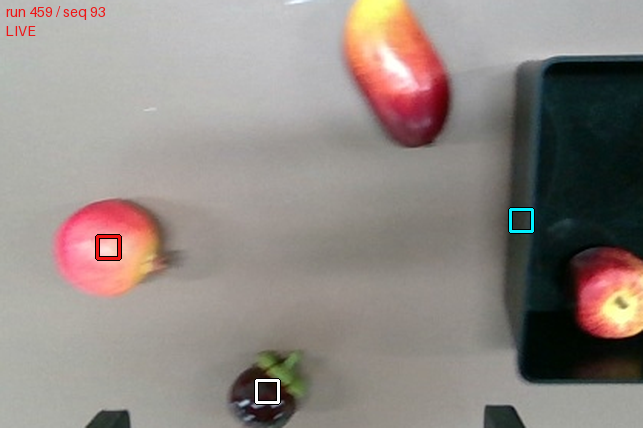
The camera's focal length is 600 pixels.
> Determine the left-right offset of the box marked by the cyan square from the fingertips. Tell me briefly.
From here, 14.1 cm to the right.
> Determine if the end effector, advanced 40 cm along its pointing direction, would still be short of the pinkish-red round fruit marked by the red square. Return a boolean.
false
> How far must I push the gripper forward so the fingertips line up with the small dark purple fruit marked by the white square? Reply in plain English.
The small dark purple fruit marked by the white square: 34.6 cm.
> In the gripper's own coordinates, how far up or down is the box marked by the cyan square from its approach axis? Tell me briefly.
1.8 cm up in the tool frame.
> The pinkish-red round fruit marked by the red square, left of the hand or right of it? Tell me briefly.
Should be left.
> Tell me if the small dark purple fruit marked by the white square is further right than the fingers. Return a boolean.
false
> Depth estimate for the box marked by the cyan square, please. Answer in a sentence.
It's about 45.4 cm away.
